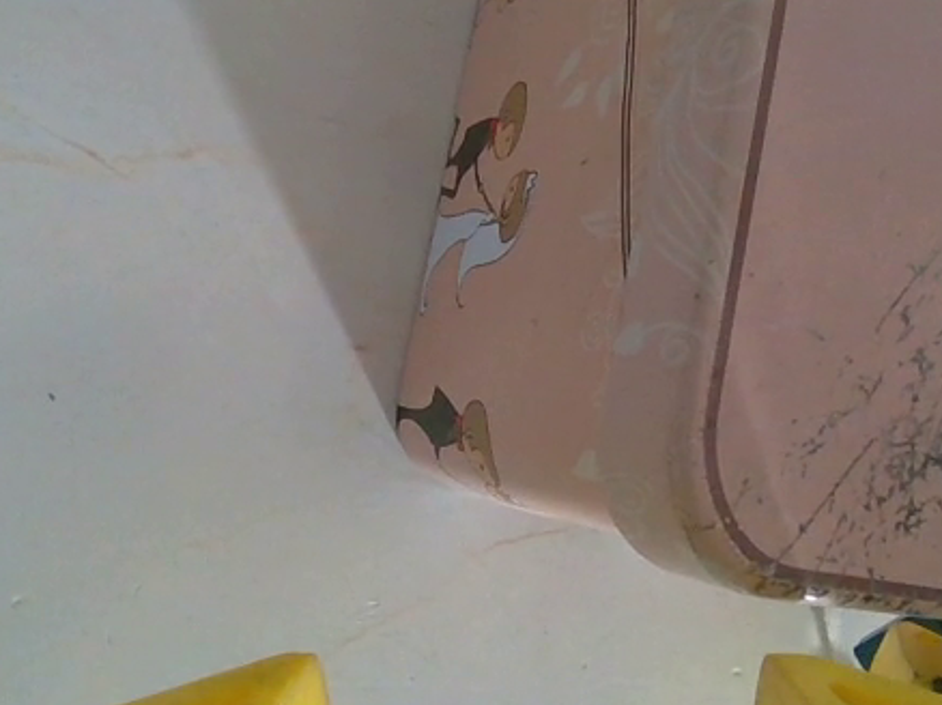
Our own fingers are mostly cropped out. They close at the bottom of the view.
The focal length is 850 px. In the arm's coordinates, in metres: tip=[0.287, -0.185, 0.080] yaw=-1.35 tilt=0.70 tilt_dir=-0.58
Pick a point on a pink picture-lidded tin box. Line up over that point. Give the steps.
Pink picture-lidded tin box: at (820, 286)
Where the gripper would land: (352, 587)
Gap right in the image ≈ 0.019 m
Gap up in the image ≈ 0.044 m
Image right, in the arm's axes = (cos(yaw), sin(yaw)) = (cos(-1.35), sin(-1.35)) = (0.219, -0.976)
Image up, in the arm's axes = (-sin(yaw), cos(yaw)) = (0.976, 0.219)
Move = gap right × image right + gap up × image up = 0.019 × (0.219, -0.976) + 0.044 × (0.976, 0.219) = (0.047, -0.009) m
New position = tip + move = (0.287, -0.185) + (0.047, -0.009) = (0.334, -0.194) m
Distance to move = √(0.047² + (-0.009)²) = 0.048 m
Lined up before moving (within 0.02 m)? 0.048 ≥ 0.02, so no
